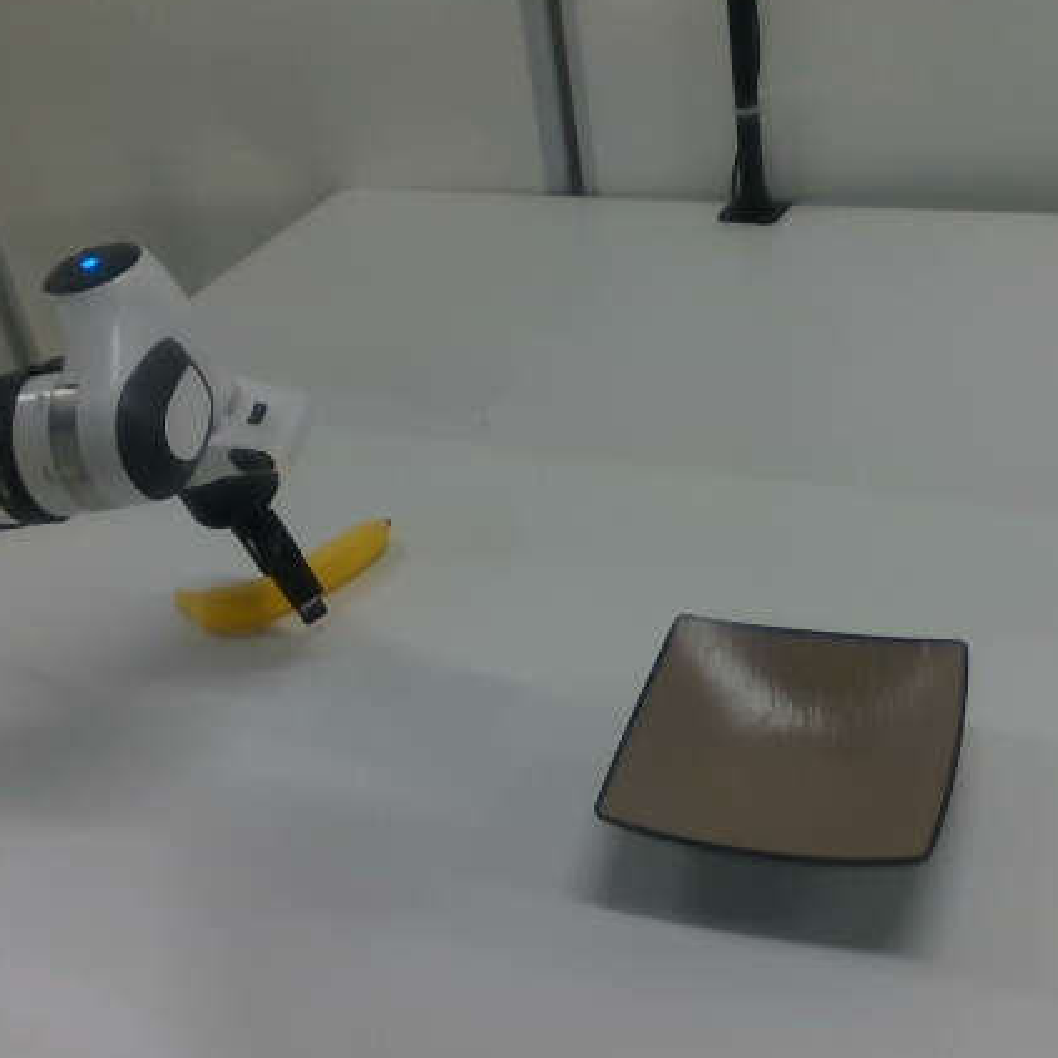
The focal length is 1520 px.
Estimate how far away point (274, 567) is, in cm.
115.7
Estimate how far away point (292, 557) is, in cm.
116.1
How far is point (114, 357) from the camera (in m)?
0.988
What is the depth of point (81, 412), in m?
0.972
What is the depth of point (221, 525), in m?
1.159
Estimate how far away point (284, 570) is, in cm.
116.5
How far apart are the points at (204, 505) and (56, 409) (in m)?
0.185
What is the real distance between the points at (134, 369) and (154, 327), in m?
0.045
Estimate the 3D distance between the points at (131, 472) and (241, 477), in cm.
16.4
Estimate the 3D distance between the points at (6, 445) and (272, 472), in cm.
23.2
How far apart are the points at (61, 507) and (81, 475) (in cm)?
4.0
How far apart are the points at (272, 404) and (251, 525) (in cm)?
10.7
